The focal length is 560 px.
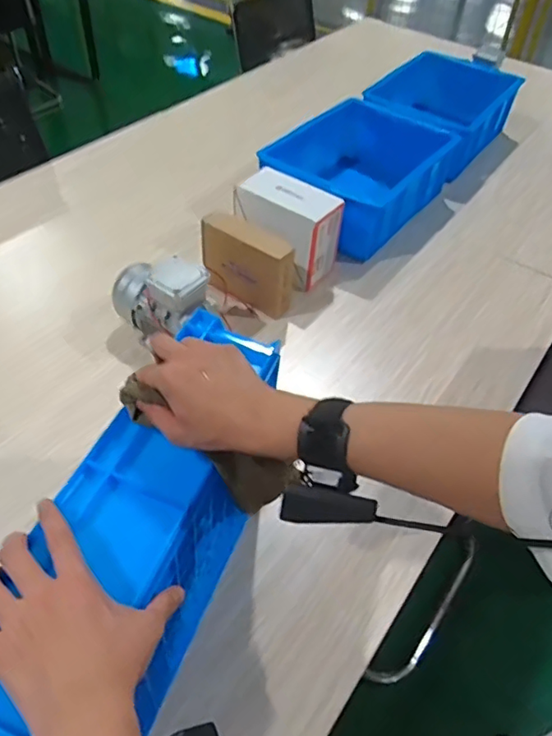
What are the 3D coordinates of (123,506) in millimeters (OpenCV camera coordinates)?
(-123, 112, 454)

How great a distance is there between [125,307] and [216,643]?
1.866 feet

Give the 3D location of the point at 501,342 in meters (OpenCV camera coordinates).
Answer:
(0.415, -0.046, 1.034)

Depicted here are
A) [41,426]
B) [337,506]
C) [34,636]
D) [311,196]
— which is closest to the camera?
[34,636]

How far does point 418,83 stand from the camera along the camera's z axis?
62.11 inches

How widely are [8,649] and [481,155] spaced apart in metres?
1.458

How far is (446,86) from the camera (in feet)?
5.070

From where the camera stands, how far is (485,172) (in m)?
1.424

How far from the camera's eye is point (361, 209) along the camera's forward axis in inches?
42.63

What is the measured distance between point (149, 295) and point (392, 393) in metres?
0.436

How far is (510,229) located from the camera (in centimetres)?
123.9

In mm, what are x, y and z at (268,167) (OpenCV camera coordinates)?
(-15, -398, 1113)

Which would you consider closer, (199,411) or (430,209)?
(199,411)

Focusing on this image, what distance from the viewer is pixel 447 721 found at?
1271 mm

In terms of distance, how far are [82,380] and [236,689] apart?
556 millimetres

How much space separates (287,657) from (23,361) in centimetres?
69.2

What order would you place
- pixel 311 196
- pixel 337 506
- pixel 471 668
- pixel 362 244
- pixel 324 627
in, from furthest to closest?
pixel 471 668 → pixel 362 244 → pixel 311 196 → pixel 324 627 → pixel 337 506

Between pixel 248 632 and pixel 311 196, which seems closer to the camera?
pixel 248 632

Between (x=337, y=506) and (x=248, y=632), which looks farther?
(x=248, y=632)

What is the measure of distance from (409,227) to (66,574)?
112.1 cm

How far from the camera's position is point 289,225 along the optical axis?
105.0cm

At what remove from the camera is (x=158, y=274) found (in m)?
0.890

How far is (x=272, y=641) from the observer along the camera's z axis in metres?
0.667
